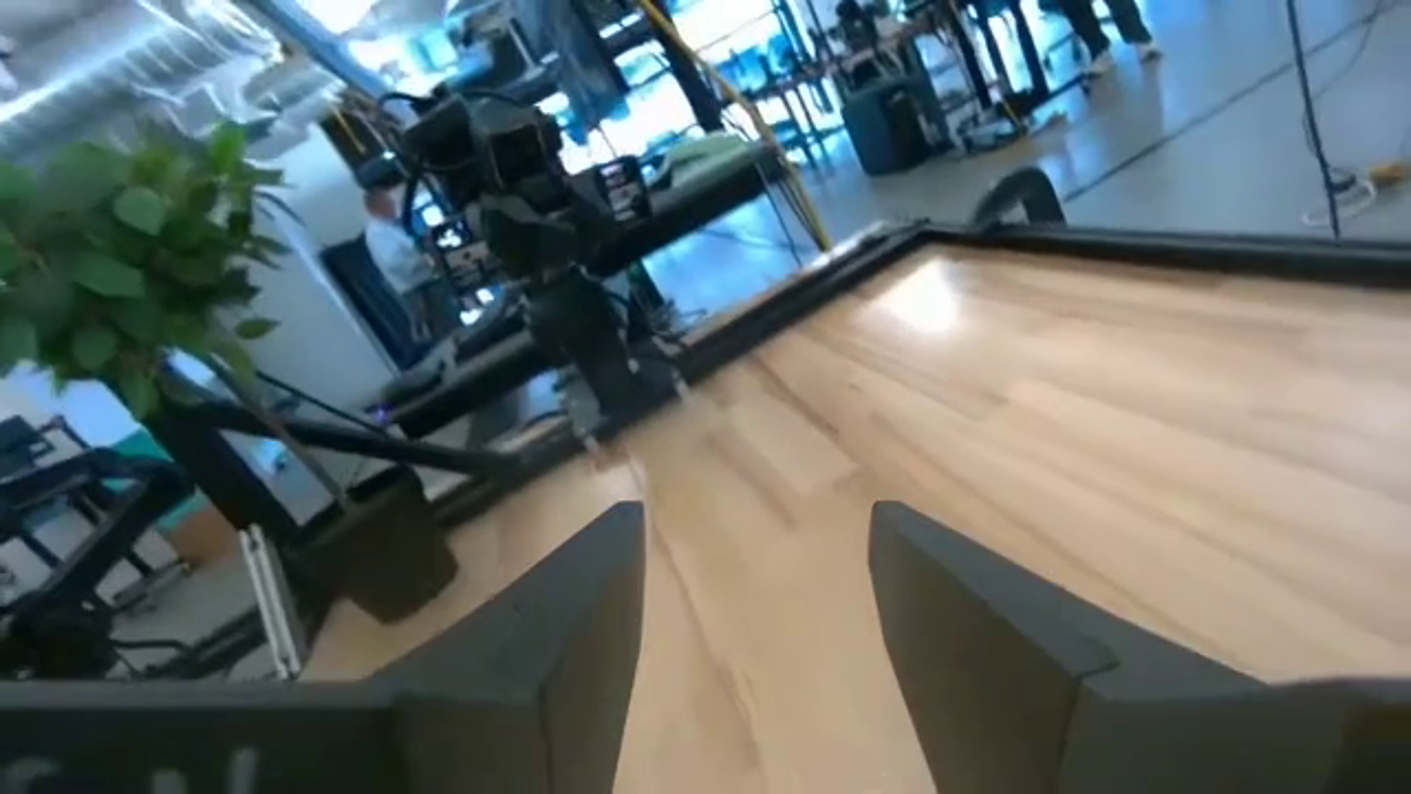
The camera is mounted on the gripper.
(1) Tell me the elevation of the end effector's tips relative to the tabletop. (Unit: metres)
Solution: 0.187 m.
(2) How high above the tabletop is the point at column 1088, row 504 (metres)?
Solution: 0.000 m.
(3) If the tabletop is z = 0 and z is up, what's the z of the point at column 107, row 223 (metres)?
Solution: 0.352 m.
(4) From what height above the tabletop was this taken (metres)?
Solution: 0.246 m.
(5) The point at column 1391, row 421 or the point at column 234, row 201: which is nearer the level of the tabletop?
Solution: The point at column 1391, row 421.
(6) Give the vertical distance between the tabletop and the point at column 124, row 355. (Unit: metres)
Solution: 0.282 m.
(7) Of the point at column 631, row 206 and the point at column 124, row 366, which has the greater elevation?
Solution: The point at column 124, row 366.
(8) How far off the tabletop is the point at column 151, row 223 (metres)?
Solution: 0.339 m.
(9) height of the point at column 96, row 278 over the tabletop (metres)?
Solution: 0.327 m.
